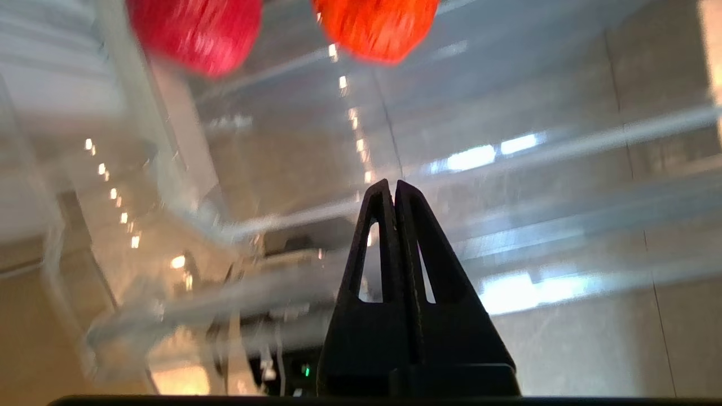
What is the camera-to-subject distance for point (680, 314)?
3.638 ft

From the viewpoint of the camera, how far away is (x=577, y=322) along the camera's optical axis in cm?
118.8

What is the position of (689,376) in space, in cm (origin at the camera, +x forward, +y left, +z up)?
(113.3, -102.8, -54.9)

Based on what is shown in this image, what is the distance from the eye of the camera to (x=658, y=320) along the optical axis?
1.127m

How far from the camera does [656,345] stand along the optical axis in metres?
1.146

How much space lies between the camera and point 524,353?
1.252 m

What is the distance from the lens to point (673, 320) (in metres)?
1.118

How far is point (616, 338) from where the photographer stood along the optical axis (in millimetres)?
1169

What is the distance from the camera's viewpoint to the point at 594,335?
1183mm

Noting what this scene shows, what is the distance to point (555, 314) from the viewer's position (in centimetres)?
119.8

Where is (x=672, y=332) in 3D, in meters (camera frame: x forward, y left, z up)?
(1.127, -0.969, -0.407)
